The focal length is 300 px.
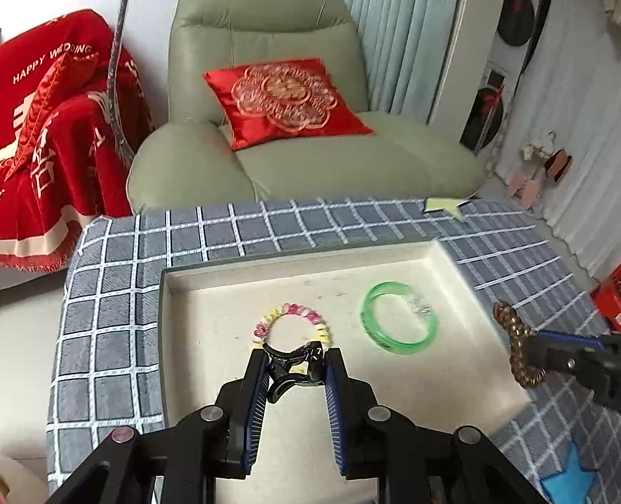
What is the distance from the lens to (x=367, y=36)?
105.1cm

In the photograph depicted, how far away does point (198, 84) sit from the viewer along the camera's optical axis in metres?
0.826

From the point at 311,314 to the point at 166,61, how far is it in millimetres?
1417

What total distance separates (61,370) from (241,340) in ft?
0.552

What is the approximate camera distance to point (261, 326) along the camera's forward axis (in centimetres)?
23.8

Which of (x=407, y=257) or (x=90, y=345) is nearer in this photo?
(x=90, y=345)

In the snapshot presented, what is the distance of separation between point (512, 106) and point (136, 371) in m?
2.690

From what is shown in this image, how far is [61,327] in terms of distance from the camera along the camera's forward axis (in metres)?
0.200

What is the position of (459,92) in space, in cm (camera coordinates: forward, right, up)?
(104.1, 65.2, 70.9)

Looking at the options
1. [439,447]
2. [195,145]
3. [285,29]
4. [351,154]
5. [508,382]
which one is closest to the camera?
[439,447]

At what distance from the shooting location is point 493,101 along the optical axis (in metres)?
1.232

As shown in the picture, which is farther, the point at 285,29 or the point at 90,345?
the point at 285,29

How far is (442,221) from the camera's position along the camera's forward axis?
41.5cm

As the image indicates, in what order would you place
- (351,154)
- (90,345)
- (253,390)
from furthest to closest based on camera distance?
(351,154) > (90,345) > (253,390)

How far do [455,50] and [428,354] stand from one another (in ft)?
3.949

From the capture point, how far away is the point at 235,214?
1.153 feet

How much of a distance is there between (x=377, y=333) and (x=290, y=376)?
15.2cm

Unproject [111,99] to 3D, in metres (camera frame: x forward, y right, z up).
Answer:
(0.507, -0.452, 0.371)

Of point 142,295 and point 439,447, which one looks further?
point 142,295

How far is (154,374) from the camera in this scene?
0.197 meters

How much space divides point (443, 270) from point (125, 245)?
1.178ft

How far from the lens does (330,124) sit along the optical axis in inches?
31.08

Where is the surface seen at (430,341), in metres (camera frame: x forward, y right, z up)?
(0.255, 0.114, -0.082)
